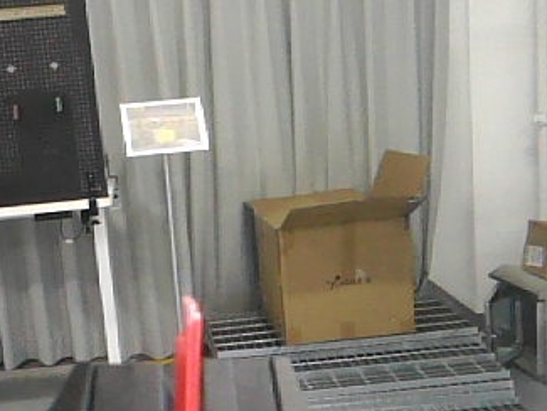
Seen from the camera, the red spoon at pixel <187, 410> lies at a depth of 0.1 metres.
Measured from the camera, the closer of pixel <399, 410> and pixel <430, 58> is pixel <399, 410>.
Between pixel <349, 120> and pixel <322, 290>, the nearer to the camera turns out to be pixel <322, 290>.
The camera is separated from pixel <500, 322> by 3.2 metres.
Between pixel <350, 101> and pixel <391, 273>, the one more in the foreground is pixel <391, 273>.
Taking depth into account, pixel <322, 290> and the red spoon at pixel <187, 410> are 2.9 metres apart.
